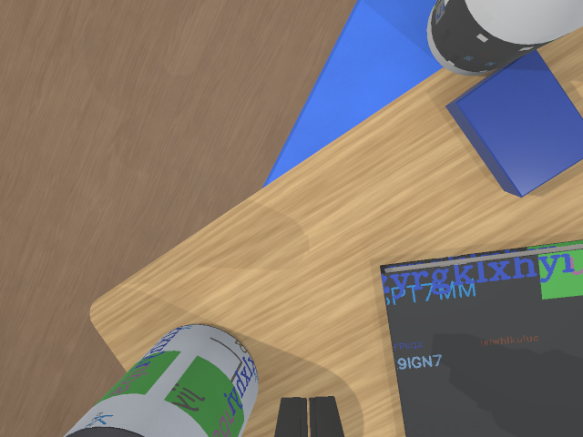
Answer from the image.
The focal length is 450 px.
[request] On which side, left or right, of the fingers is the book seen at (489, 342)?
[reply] Right
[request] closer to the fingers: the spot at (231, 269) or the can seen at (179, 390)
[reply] The can seen at (179, 390)
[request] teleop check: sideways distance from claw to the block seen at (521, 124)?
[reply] Right: 3.9 in
